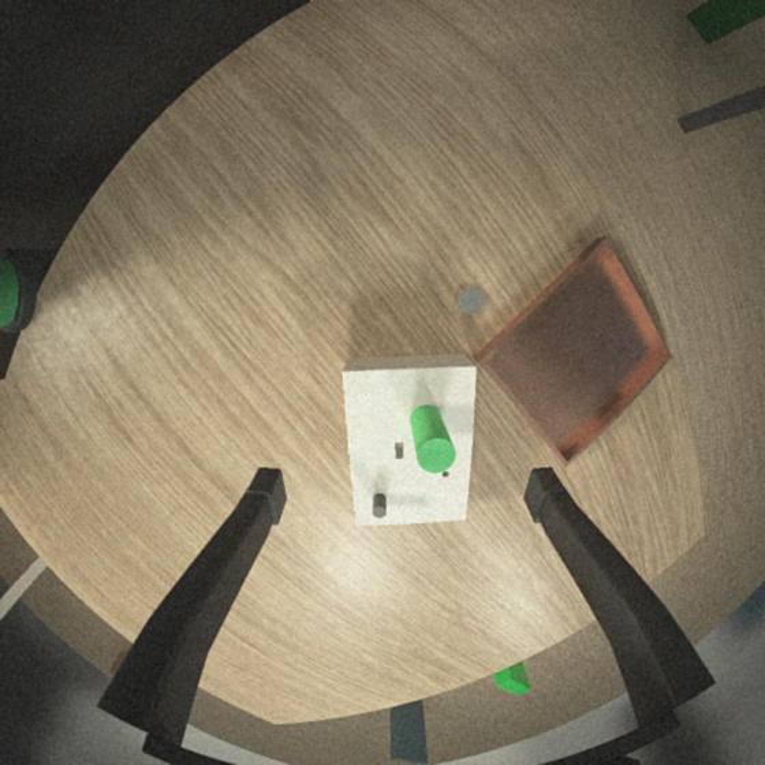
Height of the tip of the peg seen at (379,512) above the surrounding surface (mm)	16
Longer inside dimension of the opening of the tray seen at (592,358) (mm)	129
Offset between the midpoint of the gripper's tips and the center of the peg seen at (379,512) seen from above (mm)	63
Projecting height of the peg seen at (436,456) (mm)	48
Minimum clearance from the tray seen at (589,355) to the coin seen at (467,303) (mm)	22
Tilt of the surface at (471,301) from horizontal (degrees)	0
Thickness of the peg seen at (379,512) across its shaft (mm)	10
